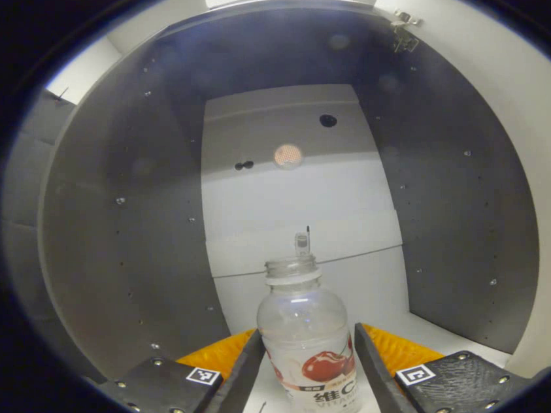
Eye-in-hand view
[request] Checking: how far is the point at (214, 263) from the point at (439, 132)? (in centimeters) Round it. Spell it out.
[reply] nineteen centimetres
[request] Checking: how far is the point at (361, 127) from the point at (215, 98)? (in centimeters) Round it. Spell it out.
[reply] sixteen centimetres
[request] Checking: how far is the point at (354, 97) from the point at (210, 143)? (in centimeters) Round it. Spell it out.
[reply] sixteen centimetres
